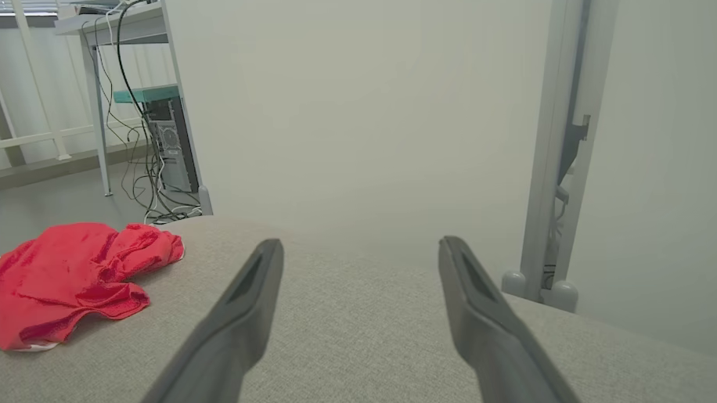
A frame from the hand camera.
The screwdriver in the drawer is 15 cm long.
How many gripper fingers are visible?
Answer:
Two
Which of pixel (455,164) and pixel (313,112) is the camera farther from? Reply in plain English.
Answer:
That's pixel (313,112).
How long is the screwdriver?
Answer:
The screwdriver is 15 cm long.
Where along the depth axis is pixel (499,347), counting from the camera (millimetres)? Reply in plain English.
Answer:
Depth: 71 millimeters.
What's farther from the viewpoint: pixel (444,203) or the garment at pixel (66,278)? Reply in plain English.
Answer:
The more distant is pixel (444,203).
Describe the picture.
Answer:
A gripper points over a light grey textured surface with crumpled red cloth on the left, pale panels behind it, and a computer tower with tangled cables in the background.
